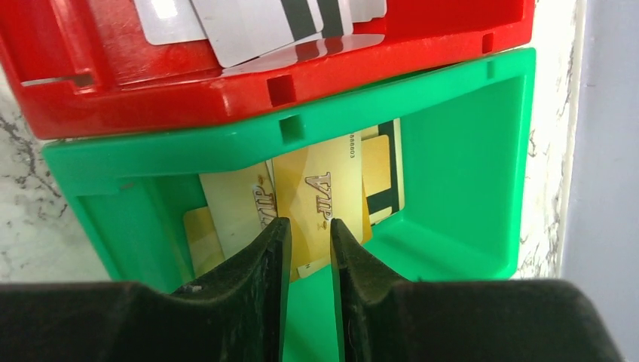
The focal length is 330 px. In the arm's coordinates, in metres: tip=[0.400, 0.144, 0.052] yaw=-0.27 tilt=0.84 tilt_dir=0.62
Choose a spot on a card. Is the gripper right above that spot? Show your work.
Card: pixel (238, 190)
Where the gripper would land: (291, 214)
Error right in the image: about -0.022 m
Error up in the image: about 0.014 m
Image right, in the arm's axes = (cos(yaw), sin(yaw)) = (cos(-0.27), sin(-0.27)) = (0.964, -0.267)
Image up, in the arm's axes = (-sin(yaw), cos(yaw)) = (0.267, 0.964)
Move = error right * image right + error up * image up = -0.022 * (0.964, -0.267) + 0.014 * (0.267, 0.964) = (-0.017, 0.019) m
Goal = tip + move = (0.400, 0.144) + (-0.017, 0.019) = (0.383, 0.163) m
Length of the move = sqrt((-0.017)^2 + 0.019^2) = 0.025 m
Lined up (within 0.02 m)? 0.025 >= 0.02, so no
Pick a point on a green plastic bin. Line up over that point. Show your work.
Green plastic bin: pixel (127, 179)
Where the gripper would land: (291, 214)
Error right in the image: about -0.070 m
Error up in the image: about 0.035 m
Image right, in the arm's axes = (cos(yaw), sin(yaw)) = (cos(-0.27), sin(-0.27)) = (0.964, -0.267)
Image up, in the arm's axes = (-sin(yaw), cos(yaw)) = (0.267, 0.964)
Move = error right * image right + error up * image up = -0.070 * (0.964, -0.267) + 0.035 * (0.267, 0.964) = (-0.058, 0.052) m
Goal = tip + move = (0.400, 0.144) + (-0.058, 0.052) = (0.342, 0.196) m
Length of the move = sqrt((-0.058)^2 + 0.052^2) = 0.078 m
Lined up before the move (within 0.02 m)? 0.078 >= 0.02, so no
